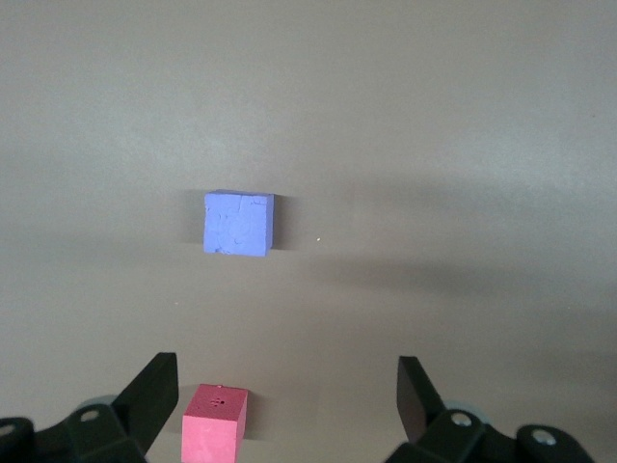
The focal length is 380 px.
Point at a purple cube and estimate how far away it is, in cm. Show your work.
Pixel: (239, 225)
Edges: (237, 255), (240, 192)
Apparent size = √((240 − 237)² + (255 − 192)²) = 63 px
Actual size ≈ 6.1 cm
Depth = focal length × actual size ÷ apparent size = 380 × 6.1 ÷ 63 = 36.8 cm
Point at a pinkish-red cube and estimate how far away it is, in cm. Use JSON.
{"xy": [216, 422], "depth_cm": 39.9}
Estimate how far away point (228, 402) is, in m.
0.43
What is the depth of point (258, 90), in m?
0.39
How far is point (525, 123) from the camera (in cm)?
39.4
